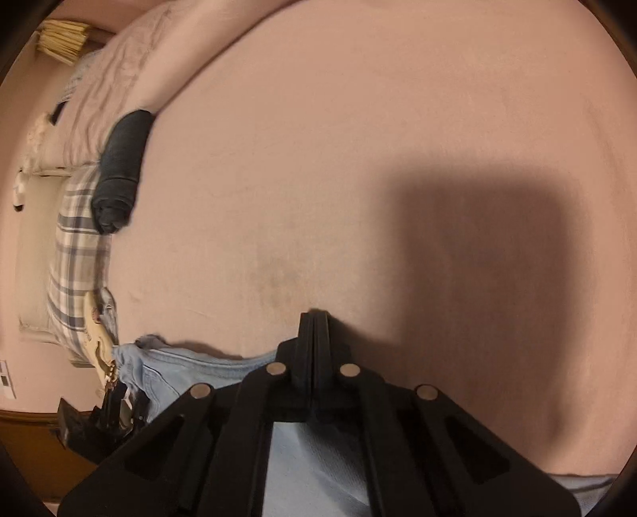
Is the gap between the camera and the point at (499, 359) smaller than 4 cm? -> No.
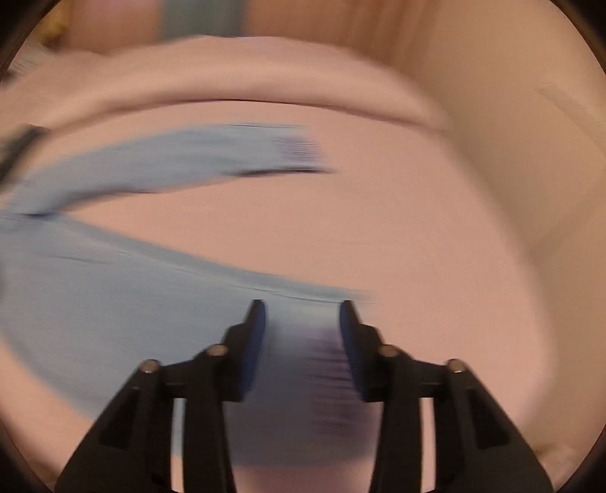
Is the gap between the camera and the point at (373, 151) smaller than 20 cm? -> No.
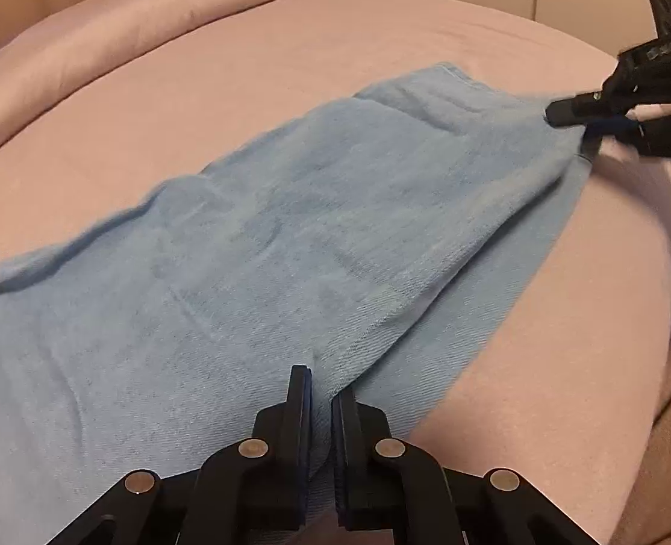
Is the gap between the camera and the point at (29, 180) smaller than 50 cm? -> Yes.
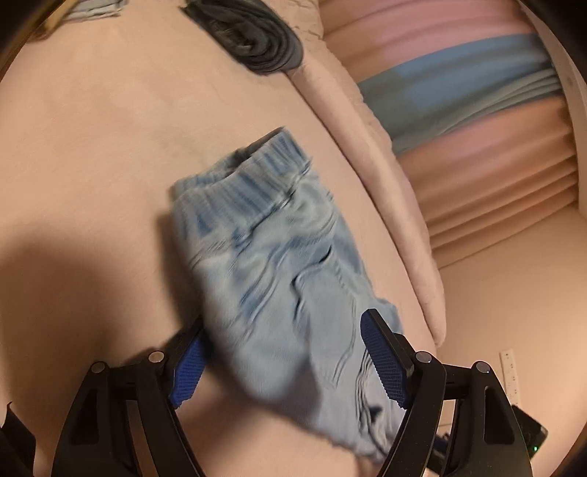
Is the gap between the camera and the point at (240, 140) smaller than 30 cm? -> Yes.
